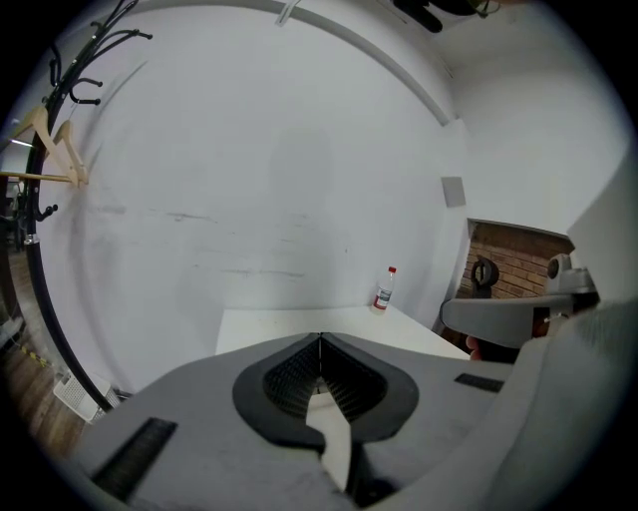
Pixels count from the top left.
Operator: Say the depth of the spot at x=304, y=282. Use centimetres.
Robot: Its depth is about 57.1 centimetres.
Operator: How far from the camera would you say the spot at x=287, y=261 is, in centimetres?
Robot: Estimated at 52.6 centimetres.
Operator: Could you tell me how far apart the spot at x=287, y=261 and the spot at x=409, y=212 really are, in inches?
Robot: roughly 27.6 inches
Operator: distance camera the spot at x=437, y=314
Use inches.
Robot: It's 36.3 inches away.
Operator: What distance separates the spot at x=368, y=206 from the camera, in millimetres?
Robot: About 623 millimetres from the camera.
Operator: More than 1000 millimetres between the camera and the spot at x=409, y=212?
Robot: nope
